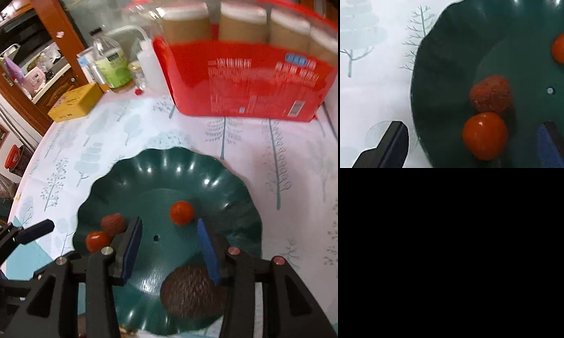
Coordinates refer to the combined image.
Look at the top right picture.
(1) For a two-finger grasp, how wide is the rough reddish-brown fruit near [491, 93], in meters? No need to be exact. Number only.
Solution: 0.03
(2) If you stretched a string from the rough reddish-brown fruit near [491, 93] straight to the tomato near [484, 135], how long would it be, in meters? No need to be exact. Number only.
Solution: 0.03
